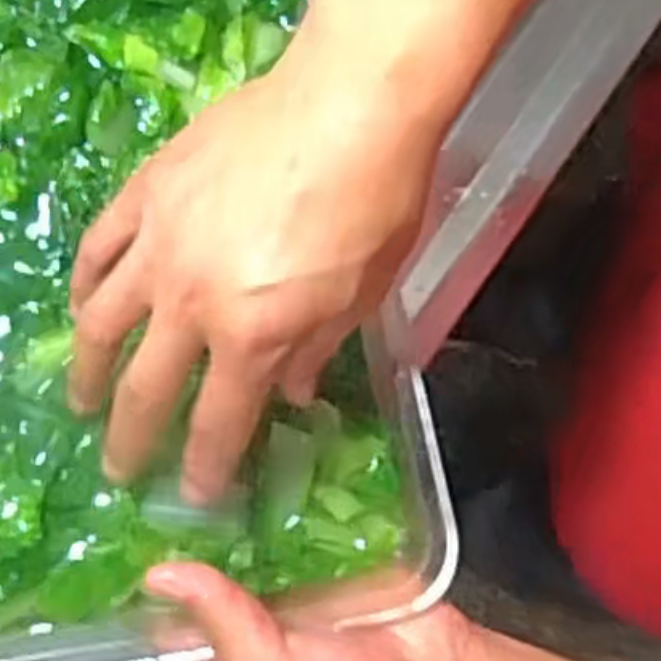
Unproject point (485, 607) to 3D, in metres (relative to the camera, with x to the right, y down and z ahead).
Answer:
(0.176, 0.324, 1.397)

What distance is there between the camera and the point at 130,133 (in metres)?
0.449

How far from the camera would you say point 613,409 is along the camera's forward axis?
75.5 centimetres

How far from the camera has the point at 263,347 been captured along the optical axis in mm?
355

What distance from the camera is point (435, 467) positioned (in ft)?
1.462

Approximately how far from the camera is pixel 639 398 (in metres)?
0.723

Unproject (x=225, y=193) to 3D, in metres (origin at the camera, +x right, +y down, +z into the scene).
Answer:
(-0.036, -0.046, 0.354)

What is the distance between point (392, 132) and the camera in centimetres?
34.0

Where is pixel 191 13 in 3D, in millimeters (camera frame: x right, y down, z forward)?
(-61, -142, 457)

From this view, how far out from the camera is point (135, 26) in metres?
0.452

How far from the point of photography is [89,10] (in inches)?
17.57

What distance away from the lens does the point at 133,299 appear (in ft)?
1.237
